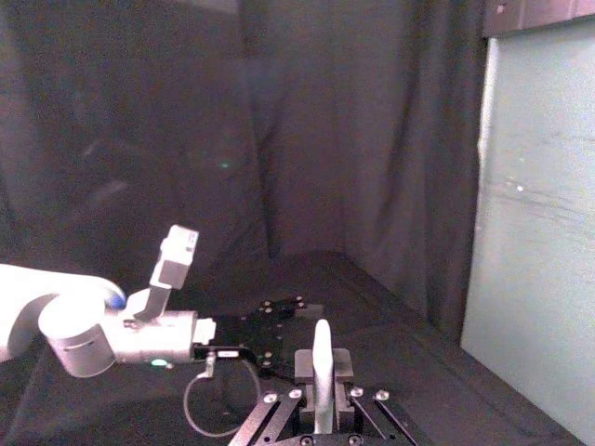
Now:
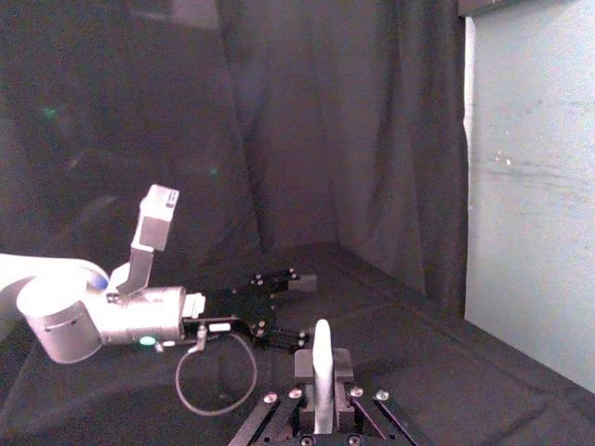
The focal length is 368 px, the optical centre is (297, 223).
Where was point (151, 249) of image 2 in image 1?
[168, 286]
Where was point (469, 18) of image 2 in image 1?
[493, 39]
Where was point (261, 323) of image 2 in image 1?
[268, 354]
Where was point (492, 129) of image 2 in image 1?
[506, 153]
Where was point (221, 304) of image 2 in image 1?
[231, 330]
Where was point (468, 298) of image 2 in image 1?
[466, 314]
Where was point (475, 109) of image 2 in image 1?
[491, 132]
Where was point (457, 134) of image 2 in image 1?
[471, 155]
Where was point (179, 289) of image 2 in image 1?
[192, 314]
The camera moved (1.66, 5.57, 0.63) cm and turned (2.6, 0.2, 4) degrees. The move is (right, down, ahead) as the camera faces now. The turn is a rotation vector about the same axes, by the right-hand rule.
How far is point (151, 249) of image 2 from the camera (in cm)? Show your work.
In image 1: (168, 286)
Lens distortion: small
Corrected for the turn = (168, 286) rotated by (-2.6, -0.2, -4) degrees = (171, 312)
Disparity in y = 312 - 249 = 63 px
Pixels from centre = 312 - 223 = 89 px
Depth = (focal length · move down - pixels from centre · move ahead) / disparity = (368 · 5.57 - 89 · 0.63) / 63 = (2049.76 - 56.07) / 63 = 1993.69 / 63 = 31.6 cm
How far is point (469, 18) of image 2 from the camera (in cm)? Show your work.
In image 1: (493, 39)
Lens distortion: small
Corrected for the turn = (493, 39) rotated by (-2.6, -0.2, -4) degrees = (475, 47)
Disparity in y = 47 - 18 = 29 px
Pixels from centre = 47 - 223 = -176 px
Depth = (focal length · move down - pixels from centre · move ahead) / disparity = (368 · 5.57 - (-176) · 0.63) / 29 = (2049.76 - (-110.88)) / 29 = 2160.64 / 29 = 74.5 cm
